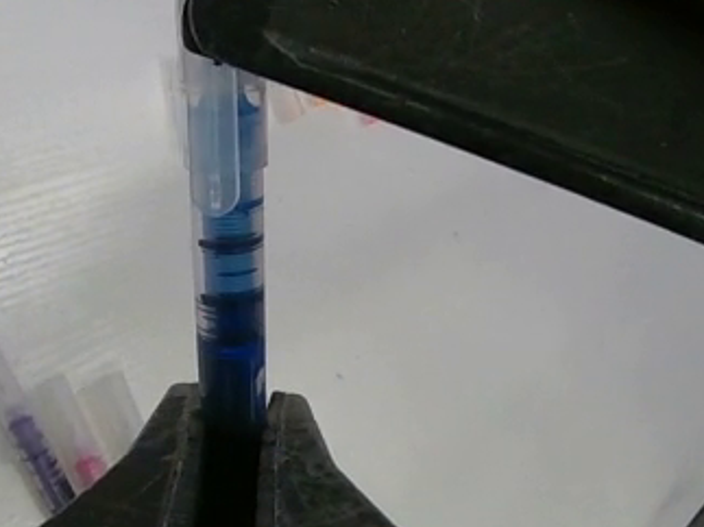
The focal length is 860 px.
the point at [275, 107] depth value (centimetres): 38.4
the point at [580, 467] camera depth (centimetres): 49.3
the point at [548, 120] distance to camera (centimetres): 10.1
